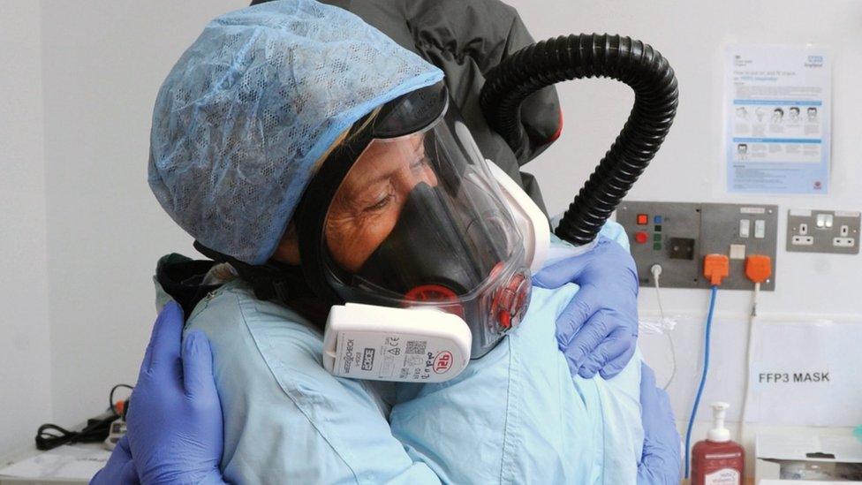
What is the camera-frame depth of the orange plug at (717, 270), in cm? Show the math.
Opposite edges: (716, 253), (716, 286)
Actual size across the view ≈ 7.4 cm
Apparent size = 286 - 253 = 33 px
Focal length ≈ 880 px
Distance from the camera = focal length * actual size / apparent size = 880 * 7.4 / 33 = 197.3 cm
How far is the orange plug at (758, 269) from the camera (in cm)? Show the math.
Opposite edges: (758, 254), (758, 284)
Actual size across the view ≈ 6.7 cm
Apparent size = 284 - 254 = 30 px
Distance from the camera = focal length * actual size / apparent size = 880 * 6.7 / 30 = 196.5 cm
